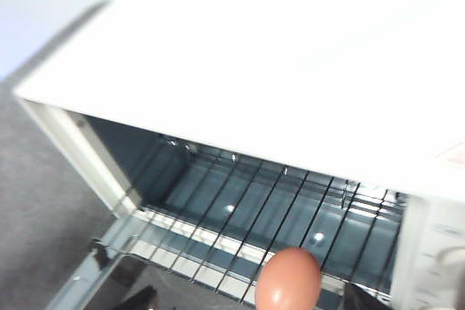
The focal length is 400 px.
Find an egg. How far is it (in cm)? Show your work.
Position in the image: (287, 287)
Opposite edges: (257, 278), (318, 299)
Span in the image = sqrt((318 - 257)**2 + (299 - 278)**2) = 65 px
Real span ~ 4.3 cm
Depth = focal length * real span / span in the image = 400 * 4.3 / 65 = 26.5 cm
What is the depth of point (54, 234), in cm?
48.8
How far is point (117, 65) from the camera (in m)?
0.291
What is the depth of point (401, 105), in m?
0.209
